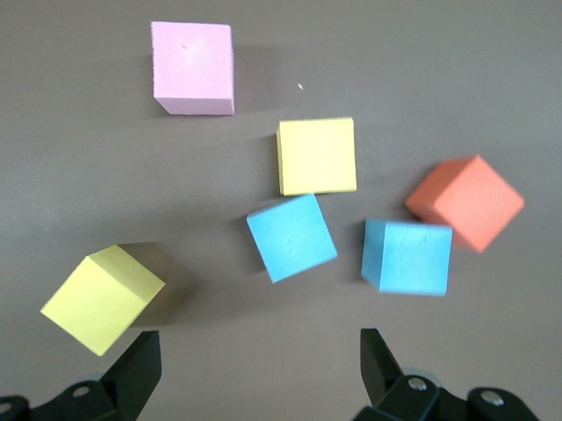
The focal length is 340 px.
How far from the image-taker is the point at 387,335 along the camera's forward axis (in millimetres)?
356

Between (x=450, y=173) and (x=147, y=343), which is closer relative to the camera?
(x=147, y=343)

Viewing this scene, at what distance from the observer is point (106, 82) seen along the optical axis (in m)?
0.322

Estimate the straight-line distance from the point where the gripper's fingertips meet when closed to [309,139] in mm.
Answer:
168

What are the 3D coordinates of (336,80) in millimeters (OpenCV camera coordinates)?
(53, -130, 335)

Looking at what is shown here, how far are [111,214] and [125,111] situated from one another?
0.329 feet

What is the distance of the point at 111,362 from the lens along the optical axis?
34.0cm

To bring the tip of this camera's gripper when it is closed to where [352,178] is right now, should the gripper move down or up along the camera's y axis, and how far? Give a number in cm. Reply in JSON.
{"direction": "up", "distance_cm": 8.8}

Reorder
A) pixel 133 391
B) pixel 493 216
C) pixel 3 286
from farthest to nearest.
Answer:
1. pixel 3 286
2. pixel 493 216
3. pixel 133 391

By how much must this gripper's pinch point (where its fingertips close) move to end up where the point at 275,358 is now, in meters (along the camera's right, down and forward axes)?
(0.003, 0.092, 0.186)

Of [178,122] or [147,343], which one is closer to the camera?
[147,343]

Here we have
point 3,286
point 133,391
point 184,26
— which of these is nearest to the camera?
point 133,391

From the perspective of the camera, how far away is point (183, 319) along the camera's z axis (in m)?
0.342

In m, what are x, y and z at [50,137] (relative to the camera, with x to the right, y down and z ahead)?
(-0.222, -0.071, 0.322)

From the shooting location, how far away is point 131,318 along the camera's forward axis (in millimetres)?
280

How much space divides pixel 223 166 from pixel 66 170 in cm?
15.1

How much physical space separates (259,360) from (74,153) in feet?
0.905

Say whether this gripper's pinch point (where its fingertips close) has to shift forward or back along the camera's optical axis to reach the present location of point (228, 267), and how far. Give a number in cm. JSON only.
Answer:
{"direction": "forward", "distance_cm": 17.8}

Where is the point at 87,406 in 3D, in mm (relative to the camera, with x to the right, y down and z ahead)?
(-55, 55, 95)

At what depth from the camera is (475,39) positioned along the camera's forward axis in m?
0.342

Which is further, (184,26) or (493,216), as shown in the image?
(493,216)

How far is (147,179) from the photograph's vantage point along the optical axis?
1.084ft

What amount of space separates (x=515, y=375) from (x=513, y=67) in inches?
12.97

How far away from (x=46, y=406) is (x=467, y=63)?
41.2 centimetres

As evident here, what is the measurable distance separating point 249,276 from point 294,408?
14.9cm

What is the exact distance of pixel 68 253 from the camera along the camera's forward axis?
1.084ft

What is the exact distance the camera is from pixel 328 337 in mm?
352
